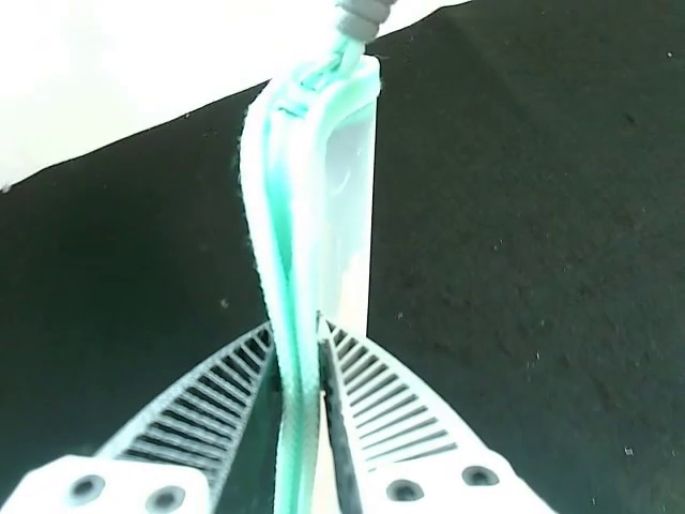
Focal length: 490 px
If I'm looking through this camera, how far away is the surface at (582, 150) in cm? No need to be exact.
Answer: 39 cm
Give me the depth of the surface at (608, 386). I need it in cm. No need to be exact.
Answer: 32 cm
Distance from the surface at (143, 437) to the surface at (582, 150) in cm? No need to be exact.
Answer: 40 cm
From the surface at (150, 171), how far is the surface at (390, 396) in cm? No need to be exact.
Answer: 36 cm
